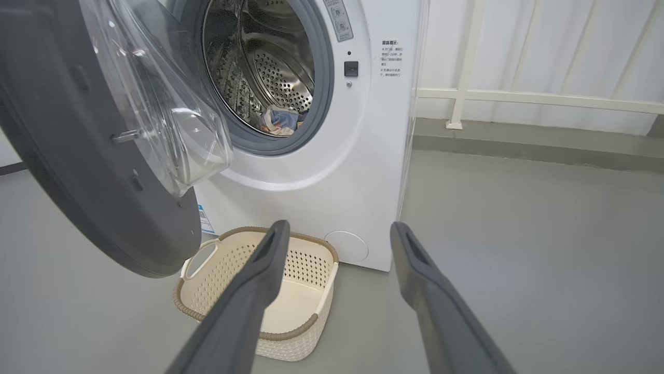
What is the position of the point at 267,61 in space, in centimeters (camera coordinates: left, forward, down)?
(17.9, 71.5, -35.7)

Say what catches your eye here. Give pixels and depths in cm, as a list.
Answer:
- basket (306, 324): 36.8 cm
- white railing (519, 96): 97.5 cm

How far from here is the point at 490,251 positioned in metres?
0.62

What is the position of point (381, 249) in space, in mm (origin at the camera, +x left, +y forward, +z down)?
(-106, 534, 130)

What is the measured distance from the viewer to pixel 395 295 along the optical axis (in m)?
0.54

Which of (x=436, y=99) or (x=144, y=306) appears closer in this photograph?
(x=144, y=306)

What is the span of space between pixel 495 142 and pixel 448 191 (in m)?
0.36

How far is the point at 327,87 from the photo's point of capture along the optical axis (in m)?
0.40

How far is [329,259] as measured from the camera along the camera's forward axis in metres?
0.51

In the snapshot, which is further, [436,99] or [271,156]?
[436,99]

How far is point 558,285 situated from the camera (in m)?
0.53

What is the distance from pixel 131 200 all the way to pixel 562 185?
1.12m

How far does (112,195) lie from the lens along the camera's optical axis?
18.4 centimetres

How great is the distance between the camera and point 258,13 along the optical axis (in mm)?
641

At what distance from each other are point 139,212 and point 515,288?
66.7 centimetres

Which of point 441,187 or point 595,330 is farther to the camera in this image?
point 441,187

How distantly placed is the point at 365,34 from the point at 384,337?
0.50 meters

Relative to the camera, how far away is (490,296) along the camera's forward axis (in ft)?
1.71
